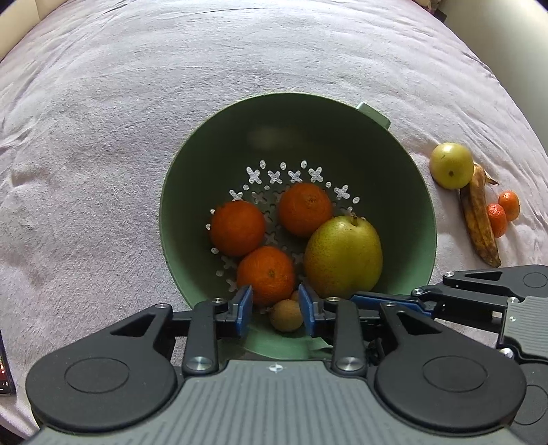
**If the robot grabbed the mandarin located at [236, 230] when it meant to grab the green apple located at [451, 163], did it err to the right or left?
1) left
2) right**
1

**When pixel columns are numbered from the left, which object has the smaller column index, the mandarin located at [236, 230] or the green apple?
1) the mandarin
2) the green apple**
1

